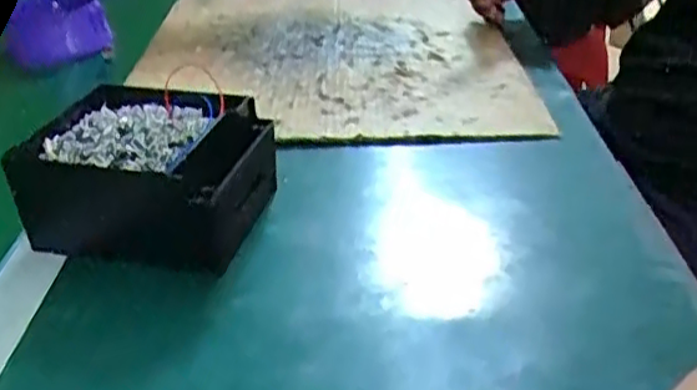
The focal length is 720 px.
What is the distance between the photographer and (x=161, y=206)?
0.453m

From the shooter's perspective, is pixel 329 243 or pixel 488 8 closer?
pixel 329 243

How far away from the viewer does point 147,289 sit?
17.79 inches

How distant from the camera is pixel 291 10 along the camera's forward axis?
104.7 cm

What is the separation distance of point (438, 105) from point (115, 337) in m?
0.410

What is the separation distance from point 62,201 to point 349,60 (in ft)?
1.442

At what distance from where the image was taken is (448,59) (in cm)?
85.6

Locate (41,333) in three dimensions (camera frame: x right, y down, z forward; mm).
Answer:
(-177, 80, 418)

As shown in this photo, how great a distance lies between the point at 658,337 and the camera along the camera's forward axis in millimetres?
426

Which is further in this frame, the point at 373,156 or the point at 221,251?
the point at 373,156

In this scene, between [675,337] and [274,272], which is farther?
[274,272]

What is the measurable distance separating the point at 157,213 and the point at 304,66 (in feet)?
1.323

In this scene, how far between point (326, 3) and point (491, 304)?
0.710 meters

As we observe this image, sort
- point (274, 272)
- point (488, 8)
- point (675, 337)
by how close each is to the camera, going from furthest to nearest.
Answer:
point (488, 8) > point (274, 272) > point (675, 337)

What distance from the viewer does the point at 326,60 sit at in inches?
33.25

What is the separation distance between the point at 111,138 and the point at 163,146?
3.6 centimetres

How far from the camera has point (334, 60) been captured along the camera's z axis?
84.7 centimetres

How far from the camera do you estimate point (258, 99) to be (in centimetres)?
74.0

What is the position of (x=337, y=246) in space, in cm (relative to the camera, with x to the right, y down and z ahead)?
(-0.8, 3.6, 50.8)

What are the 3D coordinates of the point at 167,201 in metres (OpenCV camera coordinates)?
(-0.112, 0.004, 0.450)

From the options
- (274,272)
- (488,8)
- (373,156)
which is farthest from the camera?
(488,8)

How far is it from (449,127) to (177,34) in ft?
1.358

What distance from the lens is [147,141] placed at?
47.9 cm
